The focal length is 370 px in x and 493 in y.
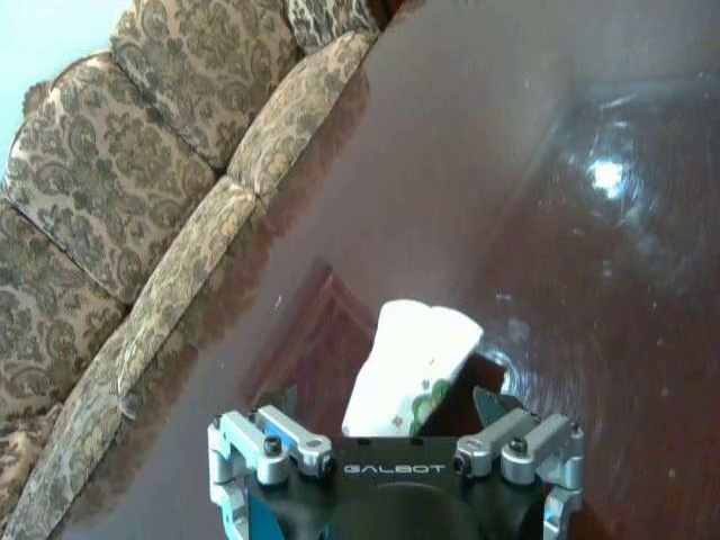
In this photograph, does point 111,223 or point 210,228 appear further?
point 111,223

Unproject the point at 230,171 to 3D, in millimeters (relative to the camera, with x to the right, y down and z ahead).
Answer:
(-491, -295, 1353)

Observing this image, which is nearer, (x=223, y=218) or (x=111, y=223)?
(x=223, y=218)

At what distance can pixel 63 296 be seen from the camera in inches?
51.50

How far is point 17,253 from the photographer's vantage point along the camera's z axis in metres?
1.26

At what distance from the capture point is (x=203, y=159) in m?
1.42

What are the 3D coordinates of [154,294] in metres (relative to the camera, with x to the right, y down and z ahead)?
(-0.629, 0.038, 1.103)

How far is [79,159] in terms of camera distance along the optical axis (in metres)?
1.29

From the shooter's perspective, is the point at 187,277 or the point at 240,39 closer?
the point at 187,277

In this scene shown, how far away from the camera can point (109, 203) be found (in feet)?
4.36

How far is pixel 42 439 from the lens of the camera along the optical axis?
3.905ft

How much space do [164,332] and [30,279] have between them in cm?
74.3

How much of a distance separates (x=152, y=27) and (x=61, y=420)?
105.8 cm

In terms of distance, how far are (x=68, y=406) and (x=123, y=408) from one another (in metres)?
0.47

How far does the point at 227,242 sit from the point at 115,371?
1.657 feet

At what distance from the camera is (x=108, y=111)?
130.8 cm

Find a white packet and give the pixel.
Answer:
[410,365]

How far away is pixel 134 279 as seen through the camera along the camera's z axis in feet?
4.48
